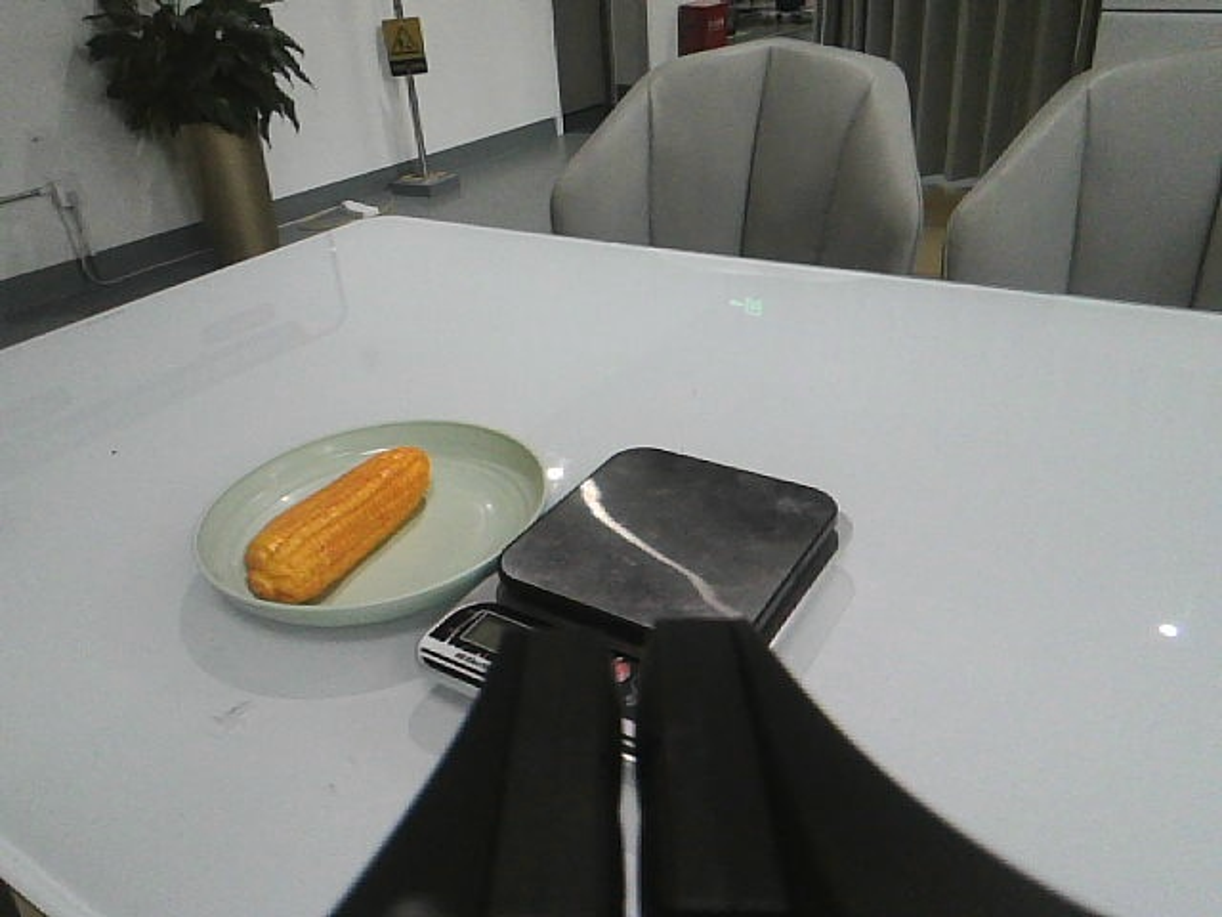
### What's the distance from my viewpoint to the corn?
[A] 949 mm
[B] 490 mm
[B] 490 mm

### Can the hand, opened 60 mm, get around the corn?
[A] Yes
[B] No
[A] Yes

### what depth is the plate at
[A] 973 mm
[B] 577 mm
[B] 577 mm

### From the corn located at column 316, row 543, how far is the scale located at column 663, row 535?
[A] 181 mm
[B] 277 mm
[C] 424 mm
[A] 181 mm

